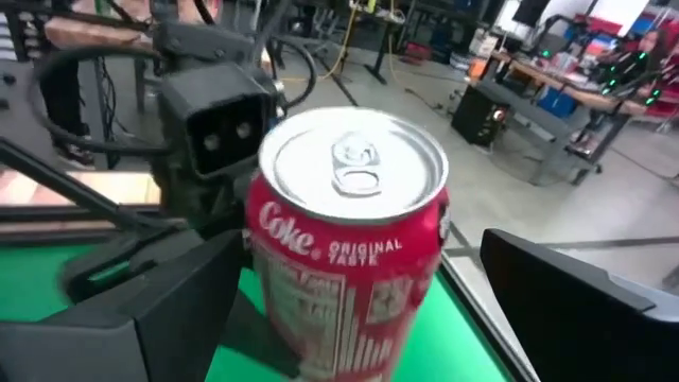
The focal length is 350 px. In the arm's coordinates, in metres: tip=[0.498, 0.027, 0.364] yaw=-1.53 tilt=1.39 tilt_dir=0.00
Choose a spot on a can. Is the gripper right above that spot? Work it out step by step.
Can: at (345, 239)
Spot straight below the gripper: below the image
Error right in the image ≈ -0.010 m
Error up in the image ≈ -0.008 m, ignoring height (the point only appears above the landing spot because of the viewpoint)
Image right, in the arm's axes = (cos(yaw), sin(yaw)) = (cos(-1.53), sin(-1.53)) = (0.041, -0.999)
Image up, in the arm's axes = (-sin(yaw), cos(yaw)) = (0.999, 0.041)
Move = error right × image right + error up × image up = -0.010 × (0.041, -0.999) + (-0.008) × (0.999, 0.041) = (-0.008, 0.010) m
Goal = tip + move = (0.498, 0.027) + (-0.008, 0.010) = (0.490, 0.037) m
Distance to move = √((-0.008)² + 0.010²) = 0.013 m
Lined up (within 0.02 m)? 0.013 < 0.02, so yes
